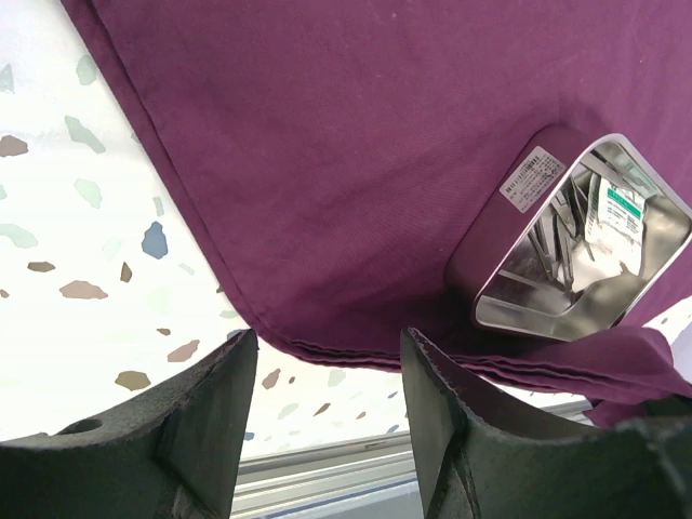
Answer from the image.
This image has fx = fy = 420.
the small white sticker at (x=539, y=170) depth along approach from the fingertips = 0.150 metres
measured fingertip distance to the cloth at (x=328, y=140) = 0.118 metres
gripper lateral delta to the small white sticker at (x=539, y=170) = 0.133 metres right
